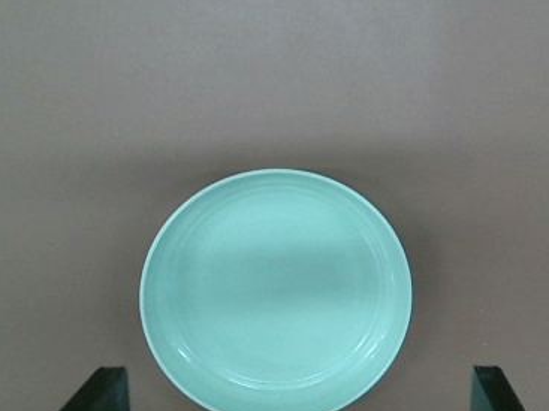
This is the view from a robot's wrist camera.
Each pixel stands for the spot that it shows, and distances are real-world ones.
Please determine how far apart pixel x=105, y=266 and pixel x=265, y=366 are. No need to be exact. -> Roughly 145 millimeters.
Could you check if pixel x=533, y=27 is closer to the camera than 200 millimeters? (yes/no) -> No.
Please verify whether the lens is less than 1100 millimeters from pixel x=105, y=266. (yes/no) -> Yes.
How far is pixel x=265, y=366 from where the picture was taken? No need to be exact. -> Roughly 466 millimeters.
Which is more close to camera, pixel x=537, y=91 or pixel x=132, y=404? -> Pixel x=537, y=91.
Measure the straight-line distance from pixel x=533, y=27 to pixel x=178, y=317. No need to be exact. -> Roughly 344 millimeters.
depth of pixel x=178, y=317
No need to be exact. -> Roughly 452 millimeters.
